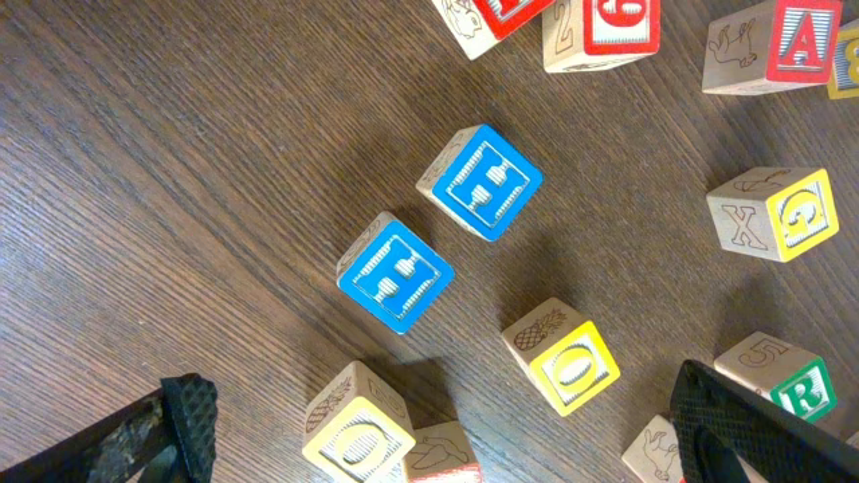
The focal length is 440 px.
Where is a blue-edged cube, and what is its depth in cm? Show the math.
Position in the image: (395, 275)
Opposite edges: (363, 306), (422, 240)
Apparent size = sqrt((422 - 363)^2 + (306 - 240)^2) = 89 px
Actual size ≈ 3.0 cm
Depth = focal length * actual size / apparent size = 440 * 3.0 / 89 = 14.8 cm
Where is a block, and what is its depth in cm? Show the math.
Position in the image: (481, 181)
Opposite edges: (452, 216), (510, 145)
Apparent size = sqrt((510 - 452)^2 + (216 - 145)^2) = 92 px
Actual size ≈ 3.1 cm
Depth = focal length * actual size / apparent size = 440 * 3.1 / 92 = 14.8 cm
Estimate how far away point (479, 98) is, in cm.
17.4
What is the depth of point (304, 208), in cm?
16.8
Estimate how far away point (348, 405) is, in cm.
15.4
